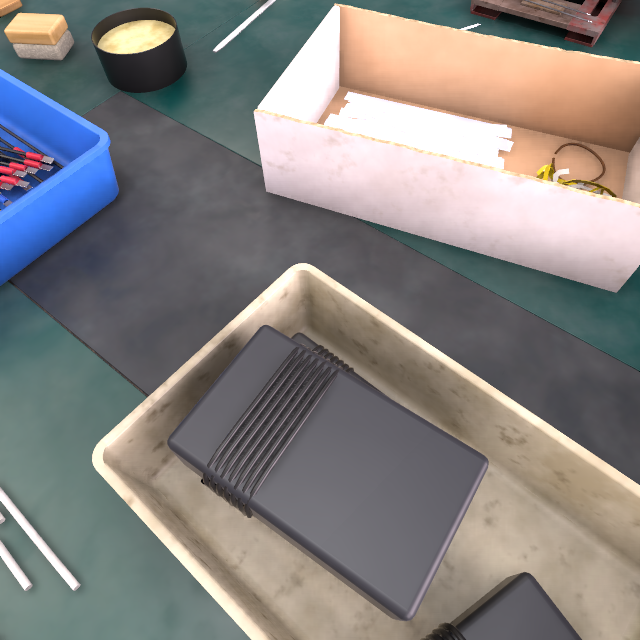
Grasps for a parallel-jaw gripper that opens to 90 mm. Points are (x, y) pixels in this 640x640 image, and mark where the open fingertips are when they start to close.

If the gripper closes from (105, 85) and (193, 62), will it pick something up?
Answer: Yes

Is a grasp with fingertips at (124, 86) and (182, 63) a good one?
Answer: No

